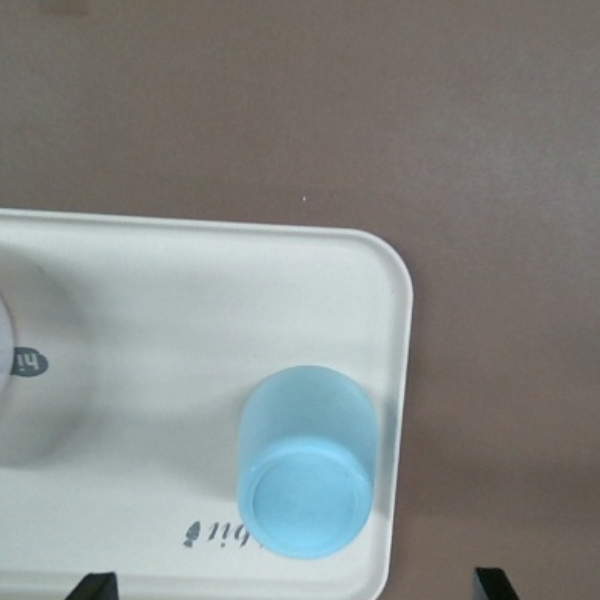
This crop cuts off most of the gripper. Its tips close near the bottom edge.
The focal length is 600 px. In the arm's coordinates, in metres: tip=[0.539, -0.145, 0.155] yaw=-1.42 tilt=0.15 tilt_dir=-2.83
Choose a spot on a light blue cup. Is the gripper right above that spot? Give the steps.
Light blue cup: at (309, 429)
Spot straight below the gripper: (305, 463)
Offset right in the picture ~ 0.002 m
Offset up in the picture ~ 0.010 m
Picture right, in the arm's axes = (cos(yaw), sin(yaw)) = (cos(-1.42), sin(-1.42)) = (0.150, -0.989)
Picture up, in the arm's axes = (-sin(yaw), cos(yaw)) = (0.989, 0.150)
Move = offset right * picture right + offset up * picture up = 0.002 * (0.150, -0.989) + 0.010 * (0.989, 0.150) = (0.010, 0.000) m
Target = tip + move = (0.539, -0.145) + (0.010, 0.000) = (0.549, -0.145) m
Distance to move = sqrt(0.010**2 + 0.000**2) = 0.010 m
Lined up (within 0.02 m)? 0.010 < 0.02, so yes
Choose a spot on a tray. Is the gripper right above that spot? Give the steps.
Tray: at (151, 321)
Spot straight below the gripper: (305, 463)
Offset right in the picture ~ -0.080 m
Offset up in the picture ~ 0.046 m
Picture right, in the arm's axes = (cos(yaw), sin(yaw)) = (cos(-1.42), sin(-1.42)) = (0.150, -0.989)
Picture up, in the arm's axes = (-sin(yaw), cos(yaw)) = (0.989, 0.150)
Move = offset right * picture right + offset up * picture up = -0.080 * (0.150, -0.989) + 0.046 * (0.989, 0.150) = (0.033, 0.086) m
Target = tip + move = (0.539, -0.145) + (0.033, 0.086) = (0.572, -0.059) m
Distance to move = sqrt(0.033**2 + 0.086**2) = 0.092 m
Lined up (within 0.02 m)? 0.092 >= 0.02, so no
